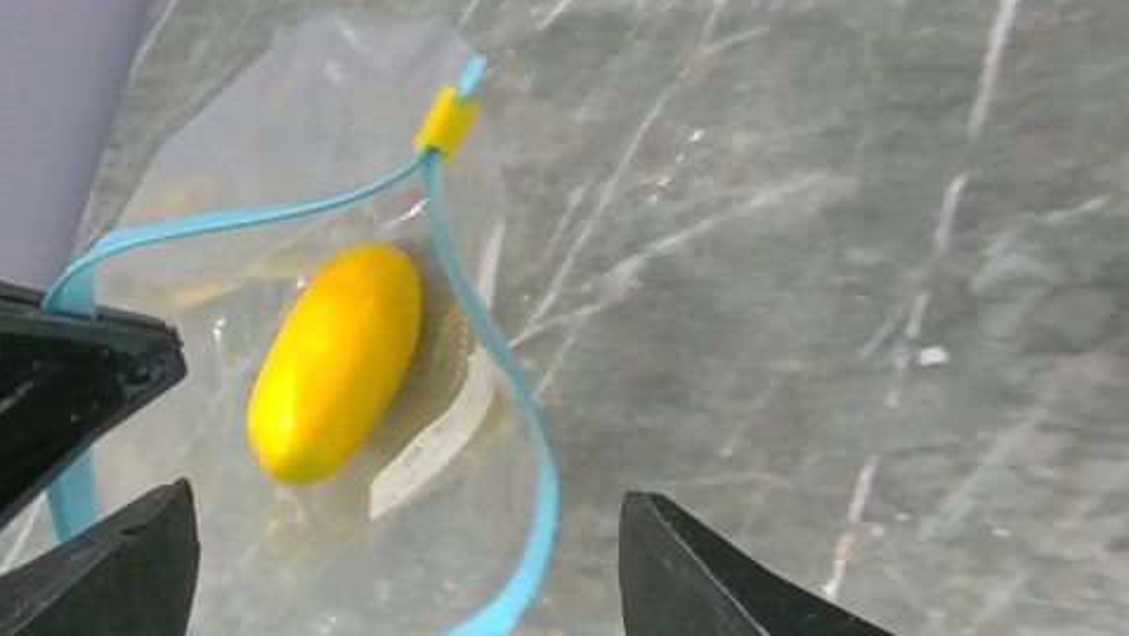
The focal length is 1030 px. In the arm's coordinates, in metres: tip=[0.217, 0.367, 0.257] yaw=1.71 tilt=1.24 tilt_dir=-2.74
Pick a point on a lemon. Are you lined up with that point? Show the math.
Lemon: at (329, 379)
Spot straight below the gripper: (880, 605)
Offset right in the picture ≈ -0.179 m
Offset up in the picture ≈ 0.091 m
Picture right, in the arm's axes = (cos(yaw), sin(yaw)) = (cos(1.71), sin(1.71)) = (-0.139, 0.990)
Picture up, in the arm's axes = (-sin(yaw), cos(yaw)) = (-0.990, -0.139)
Move = offset right × picture right + offset up × picture up = -0.179 × (-0.139, 0.990) + 0.091 × (-0.990, -0.139) = (-0.065, -0.190) m
New position = tip + move = (0.217, 0.367) + (-0.065, -0.190) = (0.152, 0.177) m
Distance to move = √((-0.065)² + (-0.190)²) = 0.201 m
Lined up (within 0.02 m)? 0.201 ≥ 0.02, so no
